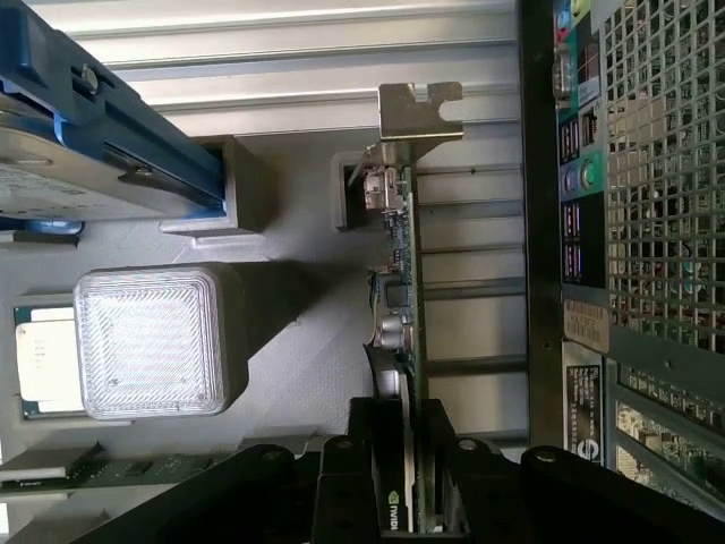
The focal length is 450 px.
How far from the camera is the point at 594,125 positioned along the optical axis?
6.82 inches

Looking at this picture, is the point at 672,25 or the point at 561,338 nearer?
the point at 672,25

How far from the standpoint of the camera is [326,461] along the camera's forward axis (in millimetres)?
96

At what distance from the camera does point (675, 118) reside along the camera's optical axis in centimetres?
12.8

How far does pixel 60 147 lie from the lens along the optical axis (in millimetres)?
101

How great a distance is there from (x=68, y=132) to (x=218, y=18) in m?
0.170

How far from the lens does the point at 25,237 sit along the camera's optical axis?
18.7cm

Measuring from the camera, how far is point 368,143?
220 millimetres

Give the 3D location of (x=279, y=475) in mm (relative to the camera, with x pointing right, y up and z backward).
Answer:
(-17, -42, -93)

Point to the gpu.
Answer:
[402, 295]

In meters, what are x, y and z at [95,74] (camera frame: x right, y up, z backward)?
(-0.059, 0.045, -0.098)

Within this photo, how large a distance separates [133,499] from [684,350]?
247mm

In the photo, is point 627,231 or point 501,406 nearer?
point 627,231

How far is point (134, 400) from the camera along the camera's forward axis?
0.081 m

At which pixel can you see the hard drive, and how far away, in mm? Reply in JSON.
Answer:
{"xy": [45, 171], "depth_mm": 119}

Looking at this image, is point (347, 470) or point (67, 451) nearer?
point (347, 470)

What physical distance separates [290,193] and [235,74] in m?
0.069

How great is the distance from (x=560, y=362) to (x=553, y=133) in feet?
0.348

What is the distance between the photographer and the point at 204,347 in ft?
0.265
